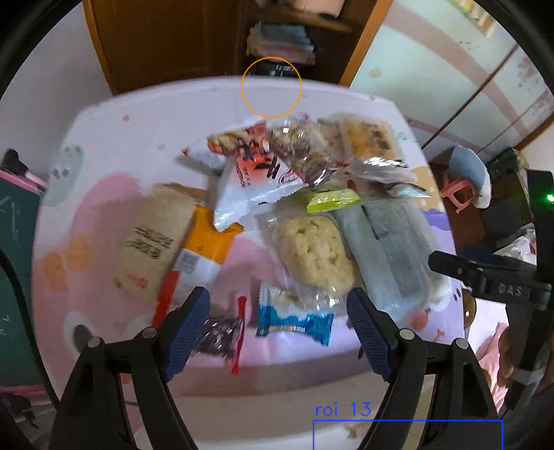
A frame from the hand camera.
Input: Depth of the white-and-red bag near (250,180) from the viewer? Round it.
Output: 7 inches
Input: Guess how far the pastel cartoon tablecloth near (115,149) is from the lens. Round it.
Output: 9 inches
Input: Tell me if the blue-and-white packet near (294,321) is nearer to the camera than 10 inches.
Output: yes
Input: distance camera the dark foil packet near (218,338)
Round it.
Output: 6 inches
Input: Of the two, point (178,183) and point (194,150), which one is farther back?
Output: point (178,183)
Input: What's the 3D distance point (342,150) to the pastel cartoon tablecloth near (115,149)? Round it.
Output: 12 inches
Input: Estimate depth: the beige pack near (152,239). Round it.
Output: 7 inches
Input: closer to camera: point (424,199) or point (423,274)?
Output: point (423,274)
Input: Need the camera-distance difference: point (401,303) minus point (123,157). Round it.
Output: -2 inches
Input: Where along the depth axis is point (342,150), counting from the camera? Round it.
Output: 10 inches
